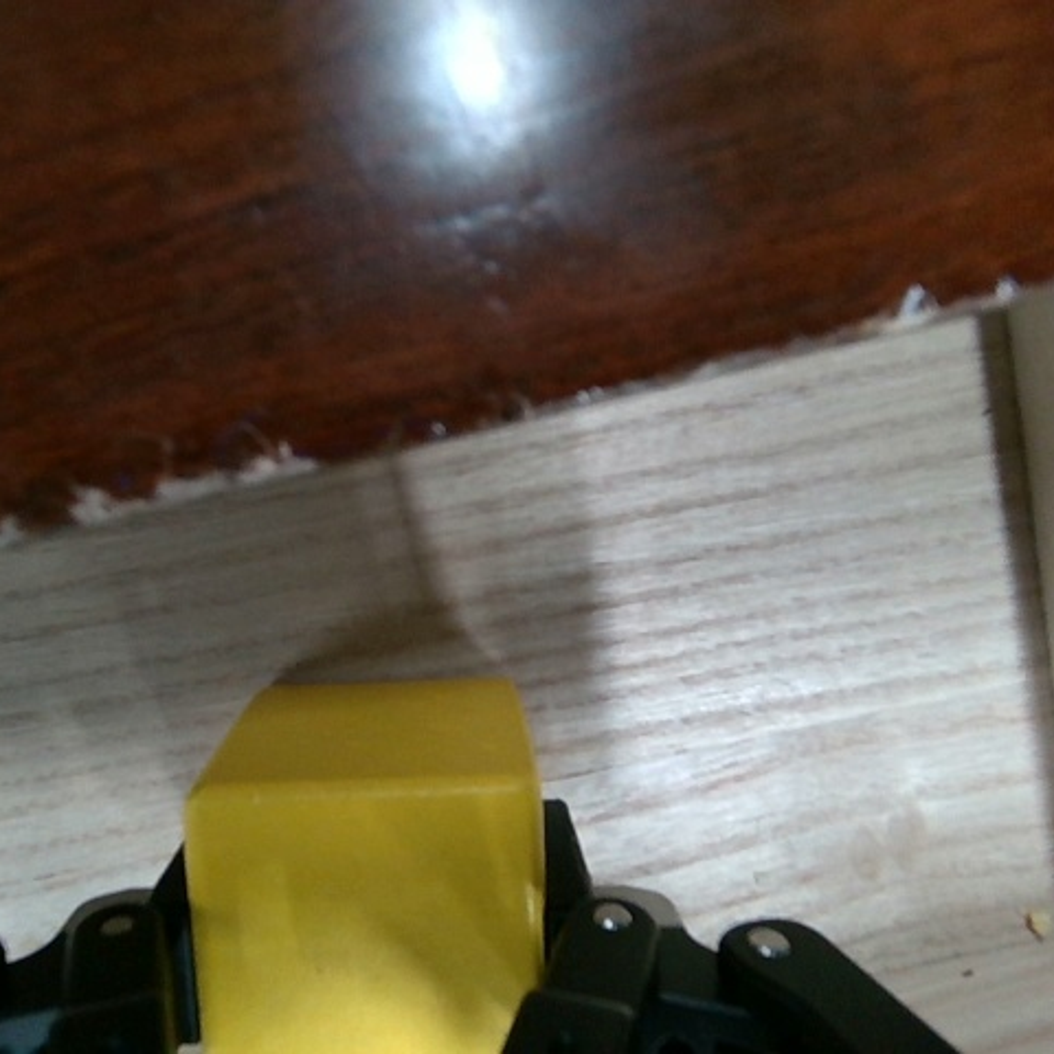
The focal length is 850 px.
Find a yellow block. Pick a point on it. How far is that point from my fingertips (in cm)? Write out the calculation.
Where the fingertips would meet: pixel (386, 839), depth ≈ 16.4 cm
Yellow block: pixel (365, 828), depth ≈ 11.6 cm
Ahead = object depth - fingertip depth = 11.6 - 16.4 = -4.8 cm
Right of the fingertips ≈ 0.0 cm
Down from the fingertips ≈ -1.9 cm
Total distance = sqrt(ahead^2 + right^2 + down^2) = sqrt((-4.8)^2 + 0.0^2 + (-1.9)^2) = 5.2 cm
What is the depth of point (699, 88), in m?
0.07
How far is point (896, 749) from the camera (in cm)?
16.4
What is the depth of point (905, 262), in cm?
7.0
